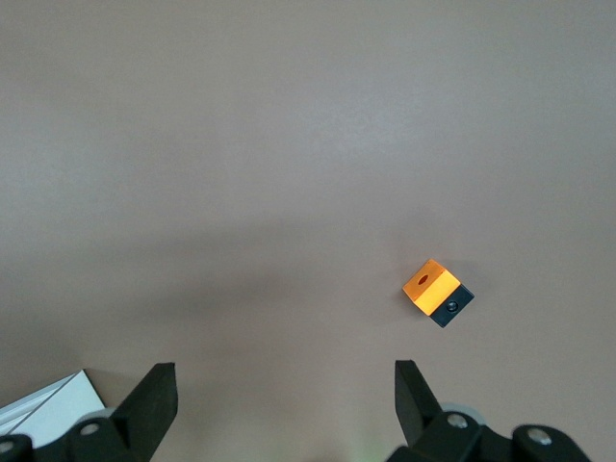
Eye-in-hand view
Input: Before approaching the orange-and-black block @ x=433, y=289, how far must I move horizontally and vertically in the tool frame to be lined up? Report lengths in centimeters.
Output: It's 20.1 cm right and 7.2 cm down in the gripper's frame.
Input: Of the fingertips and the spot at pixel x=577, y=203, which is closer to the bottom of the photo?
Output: The fingertips are nearer the bottom of the photo than the spot at pixel x=577, y=203.
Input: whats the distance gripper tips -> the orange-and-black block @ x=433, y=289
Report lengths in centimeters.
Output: 44.5 cm, roughly.
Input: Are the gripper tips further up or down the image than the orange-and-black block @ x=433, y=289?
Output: In the image, the gripper tips appear further down.
